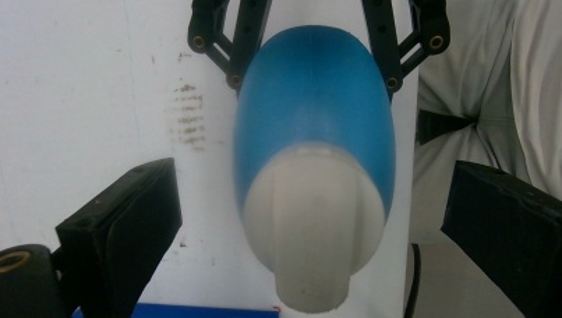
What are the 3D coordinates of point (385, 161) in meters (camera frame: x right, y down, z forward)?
(0.032, 0.001, 0.092)

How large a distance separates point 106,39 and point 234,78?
0.261 meters

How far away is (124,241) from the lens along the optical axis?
68mm

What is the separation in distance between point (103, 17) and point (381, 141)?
346 mm

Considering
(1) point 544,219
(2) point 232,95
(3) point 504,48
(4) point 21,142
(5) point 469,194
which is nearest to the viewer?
(1) point 544,219

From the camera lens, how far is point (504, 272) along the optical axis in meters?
0.072

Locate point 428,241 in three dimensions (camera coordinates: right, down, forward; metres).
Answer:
(0.232, 0.130, 0.471)

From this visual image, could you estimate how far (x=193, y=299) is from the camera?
36.1 cm

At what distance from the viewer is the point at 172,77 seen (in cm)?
32.1

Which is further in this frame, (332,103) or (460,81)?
(460,81)

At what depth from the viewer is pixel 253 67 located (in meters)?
0.100

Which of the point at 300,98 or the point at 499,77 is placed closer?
the point at 300,98

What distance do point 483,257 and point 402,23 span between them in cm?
27.4

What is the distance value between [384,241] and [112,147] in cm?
32.2

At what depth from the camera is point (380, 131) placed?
9.1 centimetres

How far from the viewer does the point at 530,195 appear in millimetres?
68

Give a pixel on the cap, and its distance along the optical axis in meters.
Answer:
(310,225), 0.068 meters

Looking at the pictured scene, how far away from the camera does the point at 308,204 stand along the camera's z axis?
0.067 meters
